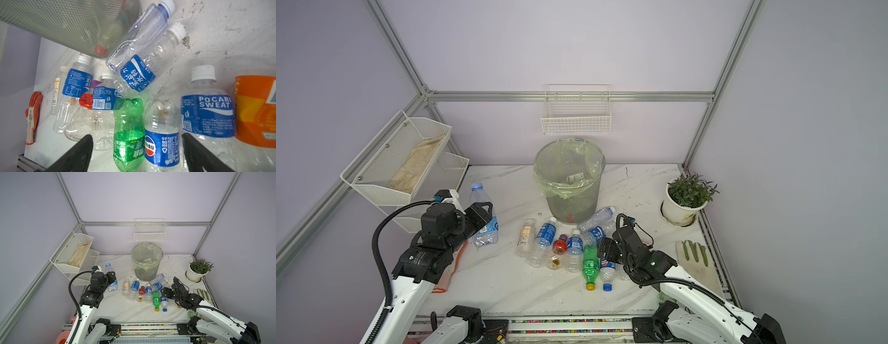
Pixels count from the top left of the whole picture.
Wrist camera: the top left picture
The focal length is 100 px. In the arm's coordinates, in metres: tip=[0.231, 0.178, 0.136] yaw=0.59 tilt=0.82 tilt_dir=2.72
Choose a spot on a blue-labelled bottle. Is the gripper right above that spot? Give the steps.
Blue-labelled bottle: pixel (161, 141)
Where the gripper would land: (155, 125)
Gap right in the image ≈ 0.007 m
Gap up in the image ≈ -0.019 m
Image right, in the arm's axes = (cos(yaw), sin(yaw)) = (cos(0.59), sin(0.59)) = (0.831, 0.556)
Image up, in the arm's axes = (-sin(yaw), cos(yaw)) = (-0.556, 0.831)
Move = gap right × image right + gap up × image up = 0.007 × (0.831, 0.556) + (-0.019) × (-0.556, 0.831) = (0.016, -0.012) m
New position = tip + move = (0.231, 0.178) + (0.016, -0.012) = (0.247, 0.166) m
Length of the move = √(0.016² + (-0.012)²) = 0.02000 m
Lined up (within 0.02 m)? 0.02000 ≥ 0.02, so no
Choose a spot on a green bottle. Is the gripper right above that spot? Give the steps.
Green bottle: pixel (128, 126)
Where the gripper would land: (155, 125)
Gap right in the image ≈ -0.053 m
Gap up in the image ≈ -0.007 m
Image right, in the arm's axes = (cos(yaw), sin(yaw)) = (cos(0.59), sin(0.59)) = (0.831, 0.556)
Image up, in the arm's axes = (-sin(yaw), cos(yaw)) = (-0.556, 0.831)
Move = gap right × image right + gap up × image up = -0.053 × (0.831, 0.556) + (-0.007) × (-0.556, 0.831) = (-0.040, -0.035) m
New position = tip + move = (0.231, 0.178) + (-0.040, -0.035) = (0.191, 0.143) m
Length of the move = √((-0.040)² + (-0.035)²) = 0.053 m
Lined up (within 0.02 m)? 0.053 ≥ 0.02, so no
